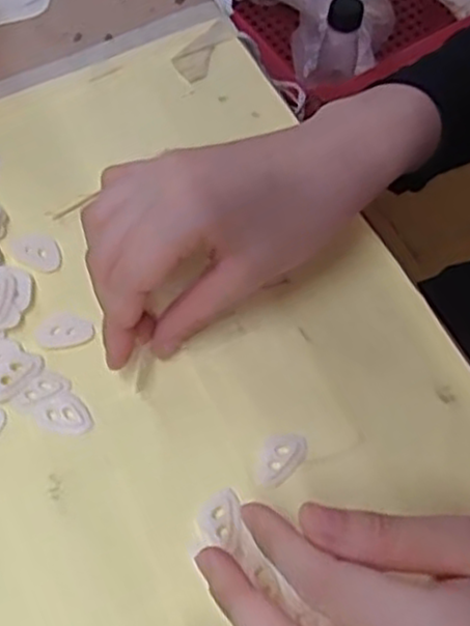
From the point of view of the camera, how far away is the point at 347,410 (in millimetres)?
339

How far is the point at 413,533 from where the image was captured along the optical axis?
10.35 inches

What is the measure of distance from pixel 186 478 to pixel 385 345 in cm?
10.5

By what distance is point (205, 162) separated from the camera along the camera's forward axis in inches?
12.18

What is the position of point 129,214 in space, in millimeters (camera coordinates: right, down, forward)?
(-44, -41, 315)

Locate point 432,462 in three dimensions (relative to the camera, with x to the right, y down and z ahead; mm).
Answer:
(81, 61, 330)

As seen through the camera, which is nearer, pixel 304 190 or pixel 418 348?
pixel 304 190

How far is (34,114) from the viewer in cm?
40.1

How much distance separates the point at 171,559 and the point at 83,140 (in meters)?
0.212

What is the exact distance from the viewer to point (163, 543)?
1.047 ft

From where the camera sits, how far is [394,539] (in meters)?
0.261

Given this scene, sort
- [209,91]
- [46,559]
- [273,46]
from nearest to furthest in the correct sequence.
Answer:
[46,559], [209,91], [273,46]

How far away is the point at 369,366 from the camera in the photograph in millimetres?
346

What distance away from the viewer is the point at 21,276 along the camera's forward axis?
1.178ft

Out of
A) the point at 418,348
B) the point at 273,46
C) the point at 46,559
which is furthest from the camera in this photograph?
the point at 273,46

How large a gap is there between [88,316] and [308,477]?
0.393 ft

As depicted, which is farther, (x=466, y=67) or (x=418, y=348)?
(x=466, y=67)

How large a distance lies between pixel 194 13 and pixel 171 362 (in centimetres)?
21.2

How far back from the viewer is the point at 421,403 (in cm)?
34.1

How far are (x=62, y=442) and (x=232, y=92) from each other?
0.666ft

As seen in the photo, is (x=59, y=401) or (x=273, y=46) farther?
(x=273, y=46)

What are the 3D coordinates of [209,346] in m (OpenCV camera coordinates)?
(-0.012, 0.015, 0.351)

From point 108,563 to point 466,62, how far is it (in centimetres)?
32.6
